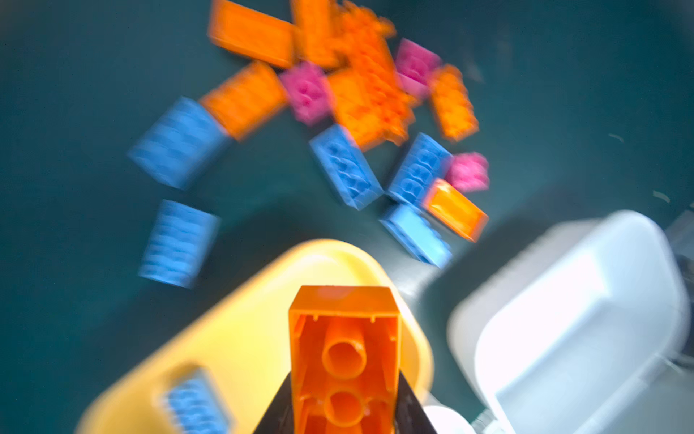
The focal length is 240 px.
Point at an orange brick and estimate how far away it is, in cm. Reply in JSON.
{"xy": [249, 97], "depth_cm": 21.9}
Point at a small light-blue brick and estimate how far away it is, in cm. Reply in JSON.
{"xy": [408, 226], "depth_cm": 23.4}
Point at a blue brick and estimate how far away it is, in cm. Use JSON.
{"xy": [341, 157], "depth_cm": 22.9}
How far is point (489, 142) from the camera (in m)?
0.282
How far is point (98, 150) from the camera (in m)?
0.204
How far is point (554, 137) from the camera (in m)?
0.300
